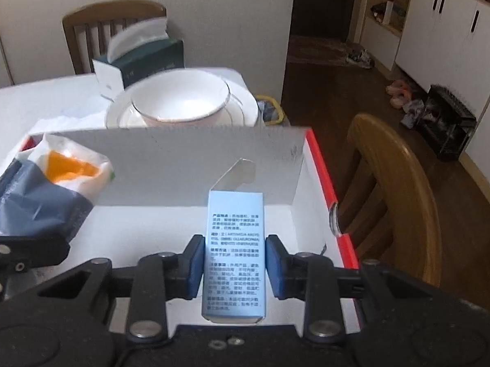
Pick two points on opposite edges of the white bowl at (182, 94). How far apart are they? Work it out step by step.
Physical size ≈ 11.7 cm
Opposite edges: (131, 99), (229, 92)
Apparent size = √((229 - 131)² + (99 - 92)²) = 98 px
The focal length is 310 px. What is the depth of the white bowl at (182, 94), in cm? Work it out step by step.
Depth = focal length × physical size / apparent size = 310 × 11.7 / 98 = 37.0 cm
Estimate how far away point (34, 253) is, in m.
0.122
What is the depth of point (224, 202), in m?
0.151
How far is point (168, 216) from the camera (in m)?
0.323
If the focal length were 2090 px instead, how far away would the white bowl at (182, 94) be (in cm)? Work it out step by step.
Depth = focal length × physical size / apparent size = 2090 × 11.7 / 98 = 249.5 cm
